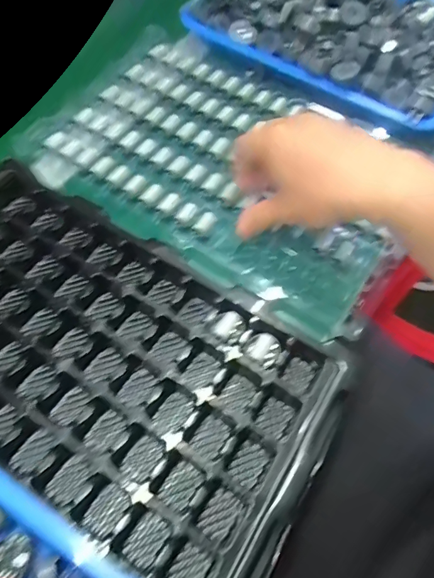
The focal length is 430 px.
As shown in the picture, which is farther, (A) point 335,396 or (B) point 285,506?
(A) point 335,396

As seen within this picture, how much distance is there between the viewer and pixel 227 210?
0.406 metres

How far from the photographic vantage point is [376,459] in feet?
1.303

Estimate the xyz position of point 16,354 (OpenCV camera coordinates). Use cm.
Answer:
(-15.8, 5.1, 34.2)

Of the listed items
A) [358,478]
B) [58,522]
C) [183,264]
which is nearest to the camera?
[58,522]

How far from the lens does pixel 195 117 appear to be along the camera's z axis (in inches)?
18.13

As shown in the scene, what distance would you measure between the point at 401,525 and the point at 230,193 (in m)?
0.331

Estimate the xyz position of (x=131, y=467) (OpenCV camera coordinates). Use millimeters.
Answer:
(-60, 125, 303)

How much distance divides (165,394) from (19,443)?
10.4 centimetres

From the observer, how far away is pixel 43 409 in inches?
12.10

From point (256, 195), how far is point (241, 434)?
0.203 meters

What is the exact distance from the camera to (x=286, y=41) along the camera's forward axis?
1.557 ft

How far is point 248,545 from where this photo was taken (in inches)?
10.26

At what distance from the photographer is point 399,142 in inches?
17.73

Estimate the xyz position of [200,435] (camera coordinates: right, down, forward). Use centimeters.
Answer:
(-1.2, 10.7, 31.8)

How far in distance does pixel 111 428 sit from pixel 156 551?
0.087 m

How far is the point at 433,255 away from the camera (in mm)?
325

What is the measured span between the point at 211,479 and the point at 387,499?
0.203m

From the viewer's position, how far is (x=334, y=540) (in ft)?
1.282

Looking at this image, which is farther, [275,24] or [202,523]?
[275,24]

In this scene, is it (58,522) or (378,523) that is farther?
(378,523)

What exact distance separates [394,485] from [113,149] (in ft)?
1.348

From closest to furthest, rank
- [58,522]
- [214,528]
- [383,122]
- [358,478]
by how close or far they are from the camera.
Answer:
[58,522] < [214,528] < [358,478] < [383,122]
